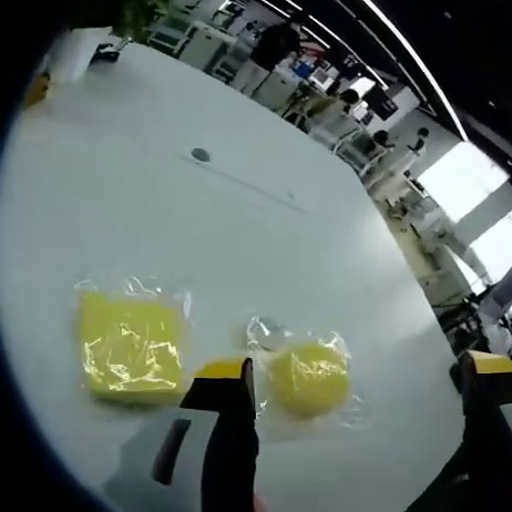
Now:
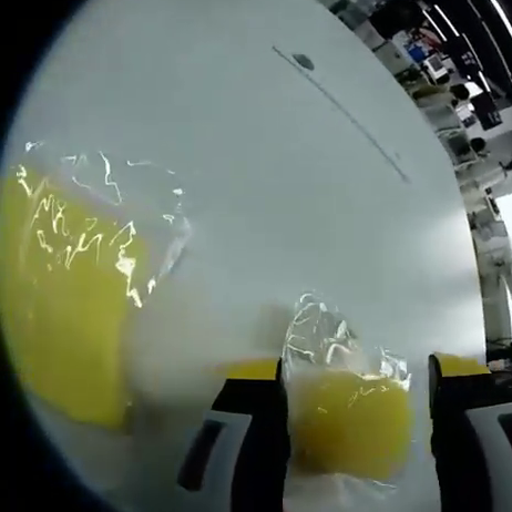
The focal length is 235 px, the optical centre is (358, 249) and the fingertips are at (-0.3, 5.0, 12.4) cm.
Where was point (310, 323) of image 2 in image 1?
[263, 330]
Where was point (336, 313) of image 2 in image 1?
[279, 321]
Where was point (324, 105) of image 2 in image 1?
[228, 188]
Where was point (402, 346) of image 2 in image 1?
[353, 333]
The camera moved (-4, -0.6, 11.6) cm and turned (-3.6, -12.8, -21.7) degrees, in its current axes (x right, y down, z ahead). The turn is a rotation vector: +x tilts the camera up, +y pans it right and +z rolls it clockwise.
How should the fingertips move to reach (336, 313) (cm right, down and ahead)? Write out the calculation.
Same point in image 1: (279, 321)
Lens distortion: too large to triangulate
Depth ≈ 17.0 cm
Right of the camera ≈ -1.7 cm
Down from the camera ≈ 4.8 cm
From the fingertips = (right, down, depth) - fingertips = (-1.7, 4.8, 17.0) - (-0.3, 5.0, 12.4) = (-1.4, -0.2, 4.6) cm
Between the fingers? no
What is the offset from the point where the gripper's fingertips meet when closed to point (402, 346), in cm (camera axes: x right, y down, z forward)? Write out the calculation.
Same point in image 1: (353, 333)
Lens distortion: too large to triangulate
Depth ≈ 22.5 cm
Right of the camera ≈ 4.6 cm
Down from the camera ≈ 10.0 cm
From the fingertips = (right, down, depth) - fingertips = (4.6, 10.0, 22.5) - (-0.3, 5.0, 12.4) = (4.9, 5.0, 10.1) cm
Between the fingers? no
